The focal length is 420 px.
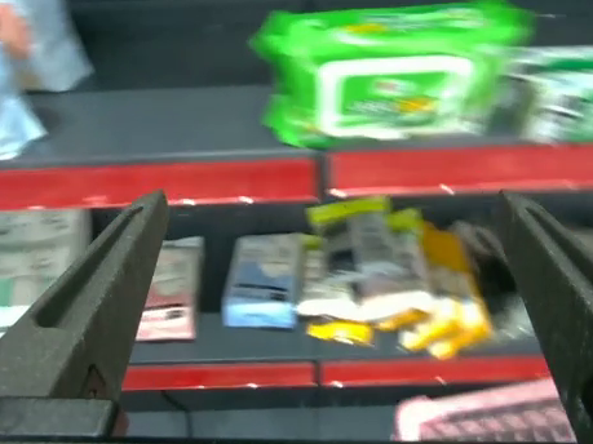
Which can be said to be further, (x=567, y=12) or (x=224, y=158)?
(x=567, y=12)

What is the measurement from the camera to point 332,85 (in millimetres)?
347

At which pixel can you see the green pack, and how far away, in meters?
(386, 66), 0.338 meters

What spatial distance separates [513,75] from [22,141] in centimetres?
48.0

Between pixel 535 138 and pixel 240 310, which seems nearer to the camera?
pixel 535 138

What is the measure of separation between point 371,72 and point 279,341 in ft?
1.66

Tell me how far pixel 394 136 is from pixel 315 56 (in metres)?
0.11

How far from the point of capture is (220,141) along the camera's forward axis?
41.5 cm

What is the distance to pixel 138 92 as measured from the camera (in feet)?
1.63

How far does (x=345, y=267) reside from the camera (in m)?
0.72

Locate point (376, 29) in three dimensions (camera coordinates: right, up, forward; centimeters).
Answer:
(6.5, 15.6, 34.4)

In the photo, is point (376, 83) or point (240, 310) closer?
point (376, 83)

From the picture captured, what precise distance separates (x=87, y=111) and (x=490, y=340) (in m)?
0.66

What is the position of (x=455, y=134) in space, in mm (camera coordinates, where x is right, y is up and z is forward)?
(149, 81, 399)

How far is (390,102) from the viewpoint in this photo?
36.1 centimetres

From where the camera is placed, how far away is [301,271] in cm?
78.2

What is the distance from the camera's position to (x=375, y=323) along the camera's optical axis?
723 millimetres

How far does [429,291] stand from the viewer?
697 mm
